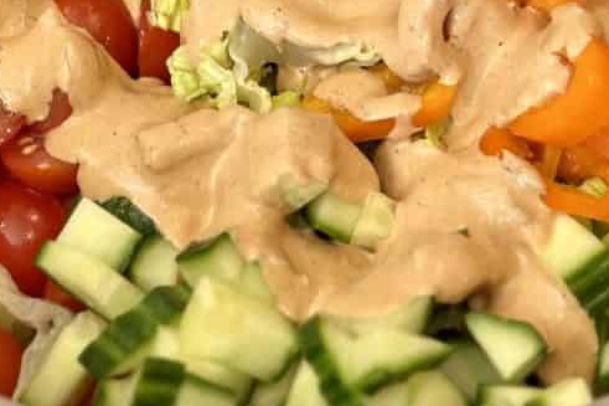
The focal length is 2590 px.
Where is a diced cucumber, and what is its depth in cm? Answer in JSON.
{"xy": [237, 330], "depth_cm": 51.1}
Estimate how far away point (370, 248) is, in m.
0.54
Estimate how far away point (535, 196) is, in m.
0.54
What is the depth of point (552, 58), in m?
0.55
